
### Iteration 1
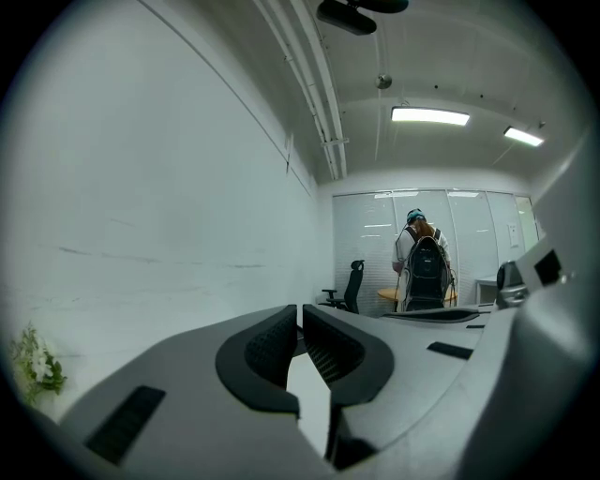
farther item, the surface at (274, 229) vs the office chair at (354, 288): The office chair at (354, 288)
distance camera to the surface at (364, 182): 2.43 metres

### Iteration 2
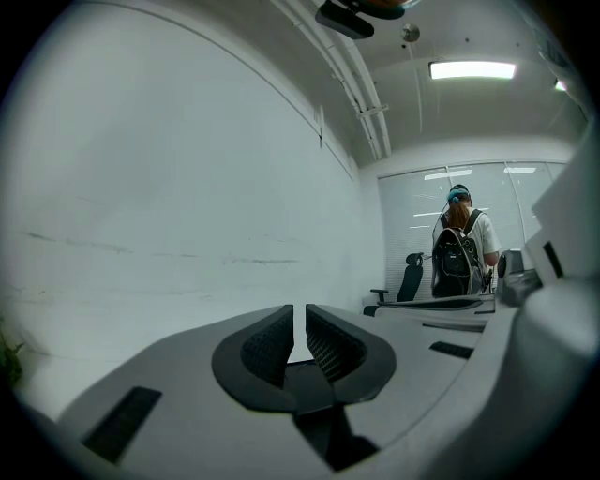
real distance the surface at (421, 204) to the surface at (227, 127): 2.35 metres
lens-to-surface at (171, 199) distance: 0.30 metres
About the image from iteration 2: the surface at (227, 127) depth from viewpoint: 0.42 metres
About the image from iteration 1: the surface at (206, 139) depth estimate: 0.51 metres
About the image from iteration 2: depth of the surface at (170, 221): 0.30 metres
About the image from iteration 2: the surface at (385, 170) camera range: 1.95 metres
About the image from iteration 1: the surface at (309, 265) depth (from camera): 1.98 metres
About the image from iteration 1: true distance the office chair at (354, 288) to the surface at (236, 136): 2.09 metres
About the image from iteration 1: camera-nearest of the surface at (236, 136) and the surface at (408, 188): The surface at (236, 136)
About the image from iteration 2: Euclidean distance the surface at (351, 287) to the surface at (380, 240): 0.92 metres
